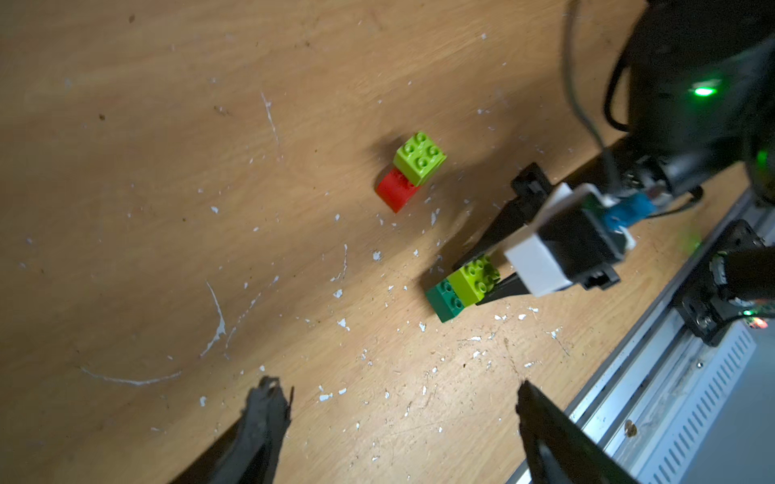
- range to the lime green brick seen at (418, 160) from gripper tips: 18.4 centimetres
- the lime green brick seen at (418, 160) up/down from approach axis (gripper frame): 4.3 centimetres up
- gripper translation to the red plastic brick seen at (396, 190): 0.1 centimetres right, 1.2 centimetres up, 20.1 centimetres forward
